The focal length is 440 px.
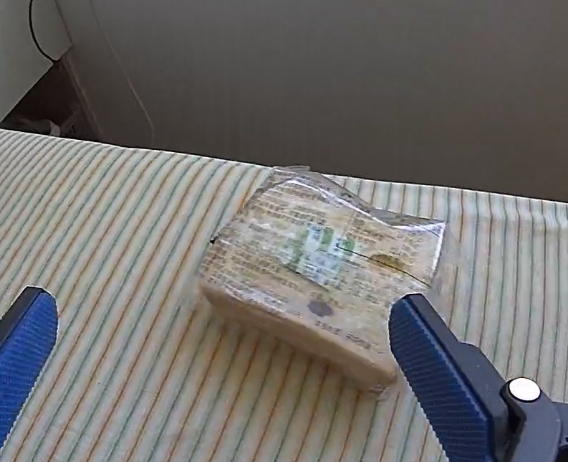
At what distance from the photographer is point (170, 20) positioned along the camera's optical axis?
1.804ft

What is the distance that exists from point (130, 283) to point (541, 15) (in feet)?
1.762

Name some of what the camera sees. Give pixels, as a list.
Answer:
- clear-wrapped cracker pack [324,265]

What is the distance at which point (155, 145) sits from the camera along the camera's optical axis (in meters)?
0.758

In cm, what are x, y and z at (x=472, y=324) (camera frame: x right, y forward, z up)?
(10.0, 21.6, -5.1)

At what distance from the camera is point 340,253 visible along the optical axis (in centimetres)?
20.1

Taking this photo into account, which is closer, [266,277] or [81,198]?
[266,277]

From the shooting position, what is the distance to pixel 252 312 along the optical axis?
200mm

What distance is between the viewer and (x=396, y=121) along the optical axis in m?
0.607

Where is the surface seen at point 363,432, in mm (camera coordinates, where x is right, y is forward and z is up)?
(40, 191, -95)

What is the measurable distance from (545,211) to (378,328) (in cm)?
15.4

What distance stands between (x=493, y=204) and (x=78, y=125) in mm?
768

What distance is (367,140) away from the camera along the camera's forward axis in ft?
2.117

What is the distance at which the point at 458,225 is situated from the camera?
0.252 meters

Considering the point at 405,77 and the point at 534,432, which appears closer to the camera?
the point at 534,432

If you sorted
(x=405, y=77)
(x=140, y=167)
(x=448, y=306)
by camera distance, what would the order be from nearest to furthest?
(x=448, y=306)
(x=140, y=167)
(x=405, y=77)

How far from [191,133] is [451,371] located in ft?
2.244

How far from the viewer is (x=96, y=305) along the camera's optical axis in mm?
235
